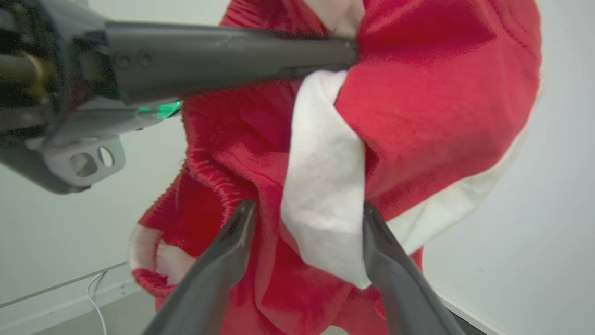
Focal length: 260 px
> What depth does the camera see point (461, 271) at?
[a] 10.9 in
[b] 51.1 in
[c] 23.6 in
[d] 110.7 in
c
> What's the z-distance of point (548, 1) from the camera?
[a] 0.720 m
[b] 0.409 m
b
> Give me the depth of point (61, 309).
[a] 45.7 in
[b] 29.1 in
b
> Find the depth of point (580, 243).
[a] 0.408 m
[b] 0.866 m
a
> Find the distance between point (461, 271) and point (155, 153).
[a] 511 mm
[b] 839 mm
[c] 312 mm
b
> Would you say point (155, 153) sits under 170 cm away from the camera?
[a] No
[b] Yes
b
